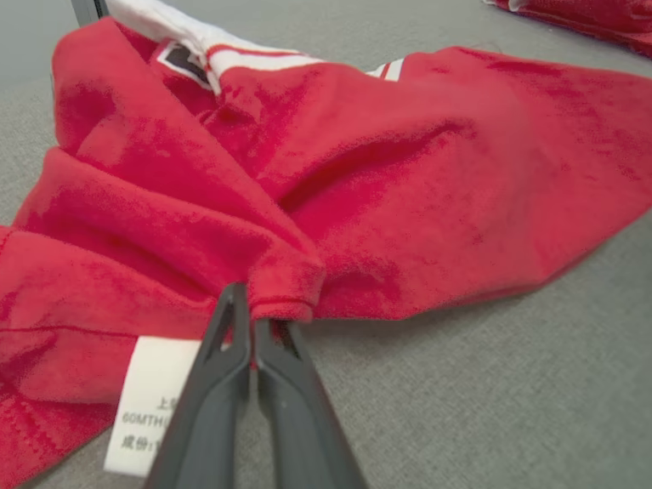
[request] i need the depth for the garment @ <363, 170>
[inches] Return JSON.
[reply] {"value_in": 5.7}
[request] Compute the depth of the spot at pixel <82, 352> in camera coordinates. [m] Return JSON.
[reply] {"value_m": 0.105}
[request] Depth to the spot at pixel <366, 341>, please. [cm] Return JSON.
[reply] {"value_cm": 15.8}
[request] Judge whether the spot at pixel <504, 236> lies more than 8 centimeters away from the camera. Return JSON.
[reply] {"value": true}
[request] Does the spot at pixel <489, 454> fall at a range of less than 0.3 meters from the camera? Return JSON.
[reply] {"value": true}
